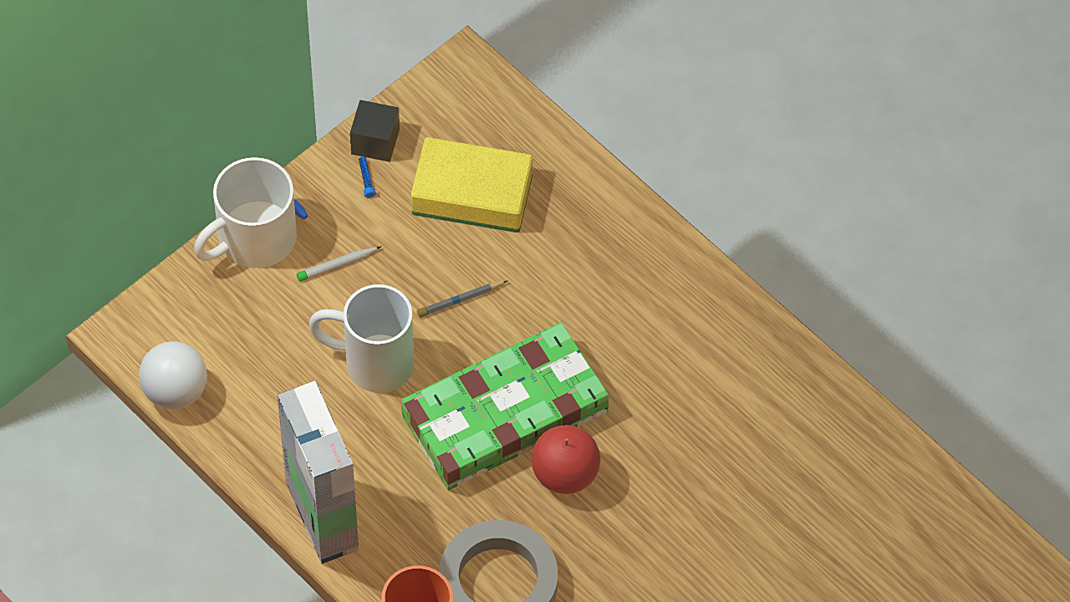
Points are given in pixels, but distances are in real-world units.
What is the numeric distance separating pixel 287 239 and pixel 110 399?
696 mm

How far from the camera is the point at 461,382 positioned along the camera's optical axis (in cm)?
386.5

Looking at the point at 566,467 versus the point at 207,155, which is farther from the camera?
the point at 207,155

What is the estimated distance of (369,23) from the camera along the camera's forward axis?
4.851 m

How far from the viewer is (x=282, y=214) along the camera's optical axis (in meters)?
3.907

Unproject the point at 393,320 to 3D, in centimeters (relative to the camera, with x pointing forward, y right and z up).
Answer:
(389.7, -14.0, -1.9)

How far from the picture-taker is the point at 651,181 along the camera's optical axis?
4.739 metres

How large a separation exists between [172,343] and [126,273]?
0.735 m

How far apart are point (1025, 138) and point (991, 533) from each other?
104.9 centimetres

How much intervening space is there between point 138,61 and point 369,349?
1.975 ft

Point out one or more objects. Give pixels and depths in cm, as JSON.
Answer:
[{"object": "ball", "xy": [172, 375], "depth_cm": 383.5}, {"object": "bolt", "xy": [366, 178], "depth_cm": 401.3}]

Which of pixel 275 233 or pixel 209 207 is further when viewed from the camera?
pixel 209 207

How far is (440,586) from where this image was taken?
12.178 feet

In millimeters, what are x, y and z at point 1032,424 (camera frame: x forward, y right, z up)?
(4576, 578, -143)

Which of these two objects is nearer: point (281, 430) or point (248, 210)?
point (281, 430)

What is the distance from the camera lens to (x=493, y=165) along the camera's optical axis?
3989 mm

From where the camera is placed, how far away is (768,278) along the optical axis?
15.328 feet

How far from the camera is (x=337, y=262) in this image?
3964 mm
